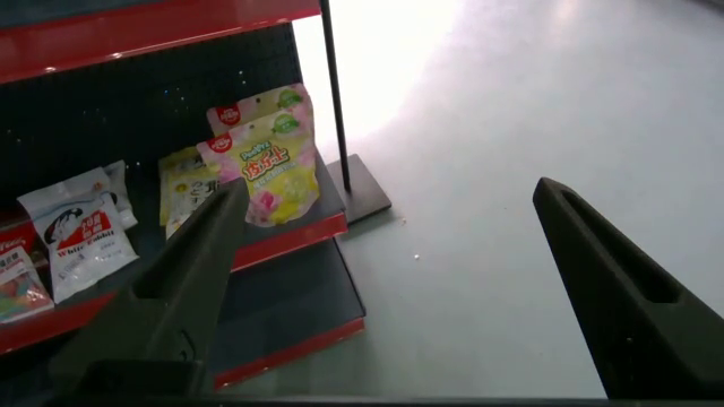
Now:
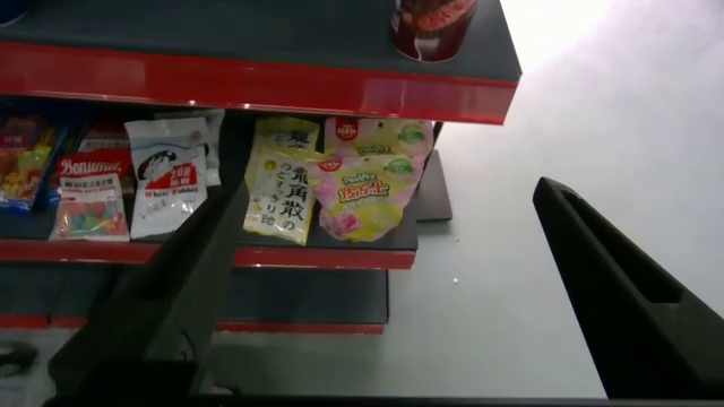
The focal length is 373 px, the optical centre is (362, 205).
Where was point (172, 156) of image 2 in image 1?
[78, 212]
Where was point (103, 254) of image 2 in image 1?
[29, 334]
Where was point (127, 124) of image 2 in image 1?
[21, 199]
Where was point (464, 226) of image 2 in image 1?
[405, 209]
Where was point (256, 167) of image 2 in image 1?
[168, 195]
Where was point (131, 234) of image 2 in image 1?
[55, 300]
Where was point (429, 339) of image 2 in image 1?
[413, 319]
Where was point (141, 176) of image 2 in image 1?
[50, 240]
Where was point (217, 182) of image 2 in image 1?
[134, 222]
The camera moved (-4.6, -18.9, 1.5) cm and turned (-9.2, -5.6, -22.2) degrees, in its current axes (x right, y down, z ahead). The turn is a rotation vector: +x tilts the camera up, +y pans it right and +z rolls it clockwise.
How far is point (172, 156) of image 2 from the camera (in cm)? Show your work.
Same point in image 1: (78, 212)
Lens distortion: small
With the camera's turn undone = (78, 212) rotated by (9.2, 5.6, 22.2) degrees = (152, 57)
Parallax in y = 57 - 156 = -99 px
Pixels from centre = 57 - 205 = -148 px
Depth = (focal length * move down - pixels from centre * move ahead) / parallax = (373 * (-18.9) - (-148) * 1.5) / (-99) = (-7049.7 - (-222)) / (-99) = -6827.7 / (-99) = 69.0 cm
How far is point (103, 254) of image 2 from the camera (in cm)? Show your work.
Same point in image 1: (29, 334)
Lens distortion: small
With the camera's turn undone = (29, 334) rotated by (9.2, 5.6, 22.2) degrees = (82, 150)
Parallax in y = 150 - 254 = -104 px
Pixels from centre = 150 - 205 = -55 px
Depth = (focal length * move down - pixels from centre * move ahead) / parallax = (373 * (-18.9) - (-55) * 1.5) / (-104) = (-7049.7 - (-82.5)) / (-104) = -6967.2 / (-104) = 67.0 cm
